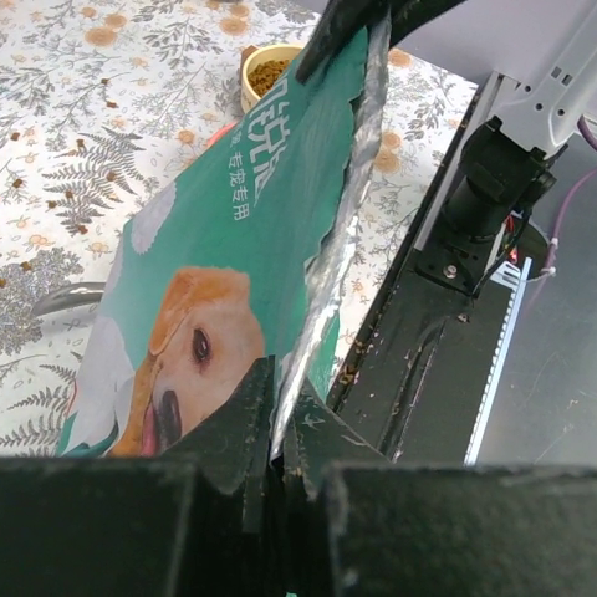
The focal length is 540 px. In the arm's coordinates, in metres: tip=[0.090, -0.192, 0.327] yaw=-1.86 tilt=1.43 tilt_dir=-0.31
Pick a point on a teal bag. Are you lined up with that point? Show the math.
Teal bag: pixel (203, 307)
Going straight down, the gripper lands at: (277, 371)
Offset right in the image ≈ -0.023 m
Offset up in the image ≈ 0.039 m
Image right, in the arm's axes = (cos(yaw), sin(yaw)) = (cos(-1.86), sin(-1.86)) = (-0.285, -0.958)
Image up, in the arm's axes = (-sin(yaw), cos(yaw)) = (0.958, -0.285)
Move = offset right * image right + offset up * image up = -0.023 * (-0.285, -0.958) + 0.039 * (0.958, -0.285) = (0.044, 0.011) m
New position = tip + move = (0.090, -0.192) + (0.044, 0.011) = (0.134, -0.181) m
Length of the move = sqrt(0.044^2 + 0.011^2) = 0.045 m
Lined up (within 0.02 m)? 0.045 >= 0.02, so no
